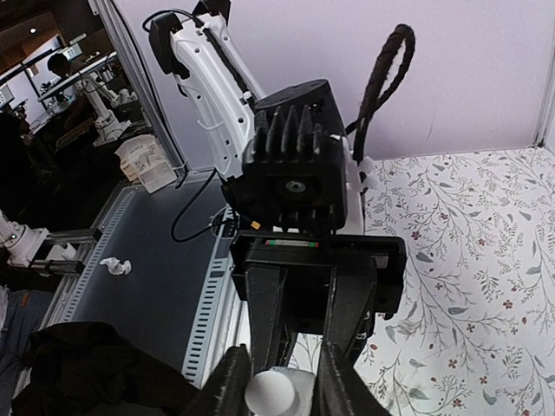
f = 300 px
What's the depth to the cap @ (277,394)? A rough figure will do. Answer: 77 mm
What's the depth to pixel (198,377)? A rough figure will do. Answer: 69 mm
What's the depth to pixel (341,256)? A rough figure will do. Answer: 149 mm
